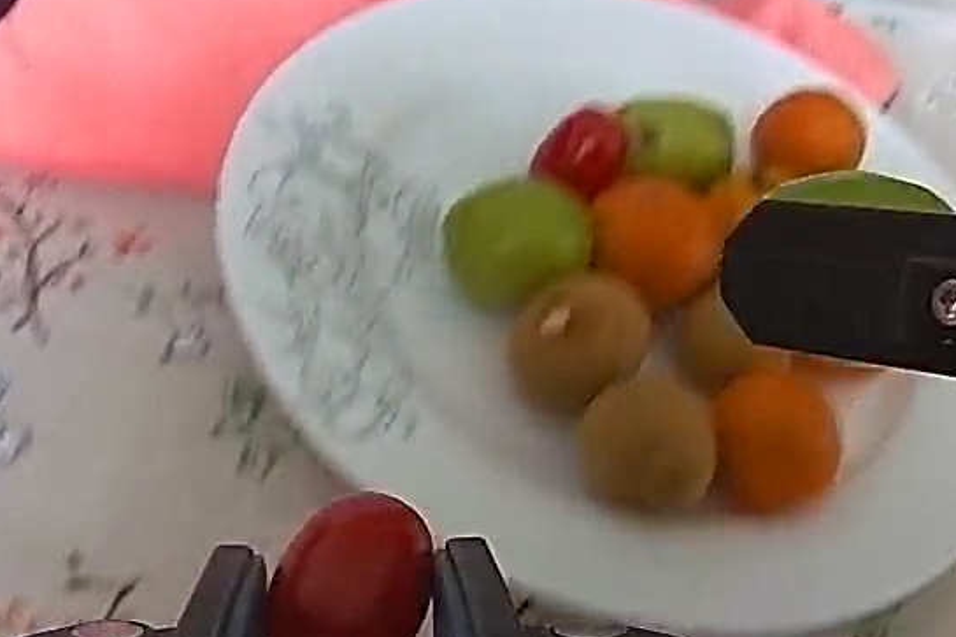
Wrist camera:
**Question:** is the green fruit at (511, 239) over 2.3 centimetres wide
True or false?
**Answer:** True.

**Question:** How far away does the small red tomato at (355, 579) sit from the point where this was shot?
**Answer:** Somewhere near 136 millimetres.

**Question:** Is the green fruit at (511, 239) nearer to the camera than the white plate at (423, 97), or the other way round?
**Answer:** Looks like the green fruit.

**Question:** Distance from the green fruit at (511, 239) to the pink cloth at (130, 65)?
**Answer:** It's about 109 millimetres.

